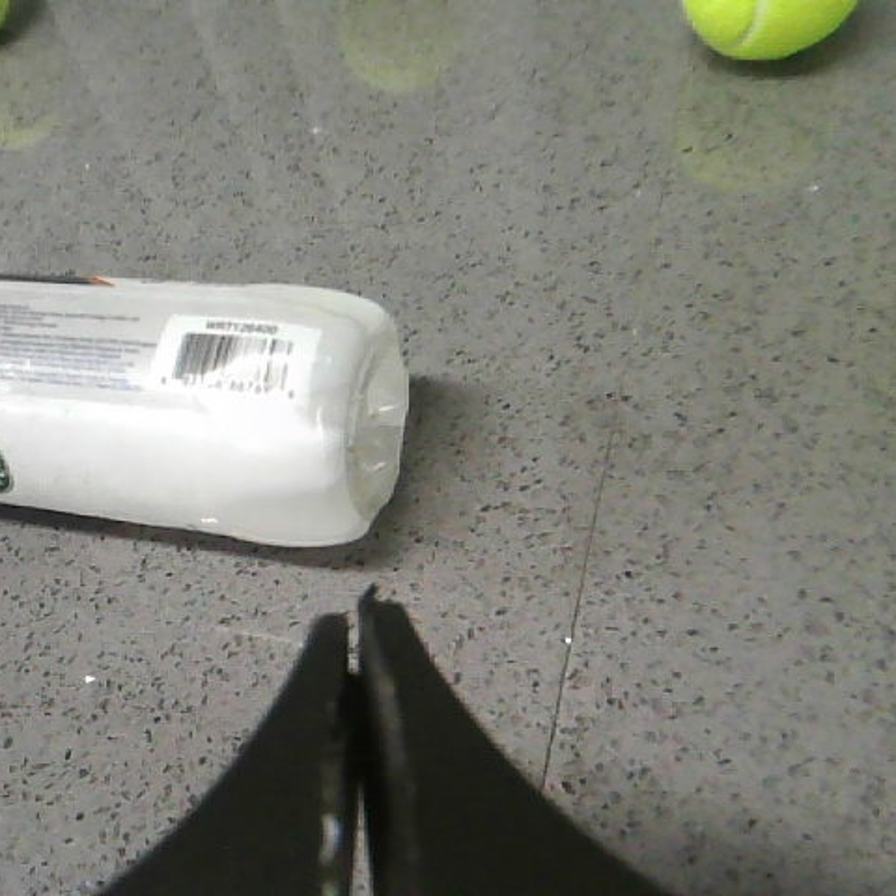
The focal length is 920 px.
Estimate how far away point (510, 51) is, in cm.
42.3
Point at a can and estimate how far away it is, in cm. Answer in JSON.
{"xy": [223, 409], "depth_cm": 23.2}
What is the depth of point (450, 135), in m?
0.396
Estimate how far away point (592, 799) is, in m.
0.222
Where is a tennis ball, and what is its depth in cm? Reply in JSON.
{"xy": [745, 28], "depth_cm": 35.2}
